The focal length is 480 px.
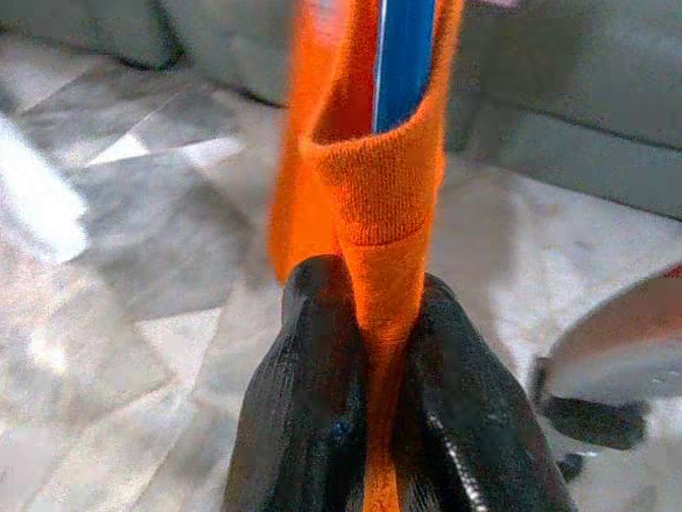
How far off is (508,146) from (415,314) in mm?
960

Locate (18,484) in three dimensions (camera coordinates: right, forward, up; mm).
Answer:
(-511, 725, -362)

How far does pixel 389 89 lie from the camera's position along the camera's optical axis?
0.064 meters

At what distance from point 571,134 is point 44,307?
1045mm

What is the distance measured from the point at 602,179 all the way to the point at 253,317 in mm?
723

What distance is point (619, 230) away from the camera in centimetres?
94.7

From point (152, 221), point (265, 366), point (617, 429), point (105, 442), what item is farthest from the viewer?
point (152, 221)

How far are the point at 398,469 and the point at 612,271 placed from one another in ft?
3.190

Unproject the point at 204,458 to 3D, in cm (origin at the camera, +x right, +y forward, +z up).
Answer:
(-21.8, 73.7, -32.3)

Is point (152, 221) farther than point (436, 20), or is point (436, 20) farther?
point (152, 221)

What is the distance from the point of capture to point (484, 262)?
3.016 feet

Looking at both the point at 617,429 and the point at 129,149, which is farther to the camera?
the point at 129,149

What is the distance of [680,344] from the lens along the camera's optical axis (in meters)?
0.297

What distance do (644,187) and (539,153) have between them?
0.660 ft

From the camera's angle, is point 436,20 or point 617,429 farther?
point 617,429

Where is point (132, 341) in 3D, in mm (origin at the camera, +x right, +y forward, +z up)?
(-384, 850, -156)

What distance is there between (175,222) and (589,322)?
2.712ft

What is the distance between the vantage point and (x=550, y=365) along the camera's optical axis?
460mm

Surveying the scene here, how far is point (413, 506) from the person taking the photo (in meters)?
0.065

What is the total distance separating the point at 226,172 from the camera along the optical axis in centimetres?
106.8

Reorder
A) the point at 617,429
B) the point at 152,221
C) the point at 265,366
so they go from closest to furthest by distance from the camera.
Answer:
1. the point at 265,366
2. the point at 617,429
3. the point at 152,221

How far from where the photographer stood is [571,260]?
35.94 inches

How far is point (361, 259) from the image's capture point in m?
0.064
